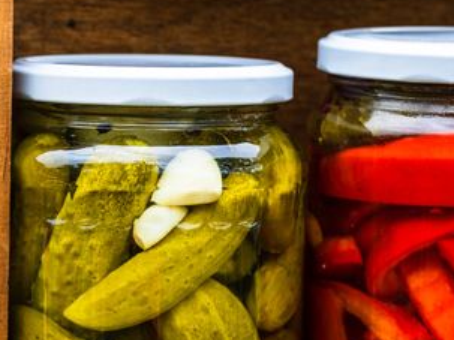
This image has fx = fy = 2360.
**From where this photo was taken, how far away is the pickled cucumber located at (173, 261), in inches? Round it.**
Somewhere near 27 inches.

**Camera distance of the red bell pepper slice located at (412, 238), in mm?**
Its depth is about 690 millimetres.

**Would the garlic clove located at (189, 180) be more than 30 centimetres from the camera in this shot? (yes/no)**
Yes.

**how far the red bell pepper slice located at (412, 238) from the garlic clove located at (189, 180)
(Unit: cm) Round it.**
7 centimetres

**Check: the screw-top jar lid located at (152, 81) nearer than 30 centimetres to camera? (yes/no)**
No.

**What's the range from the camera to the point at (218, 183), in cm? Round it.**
It's roughly 68 centimetres from the lens.

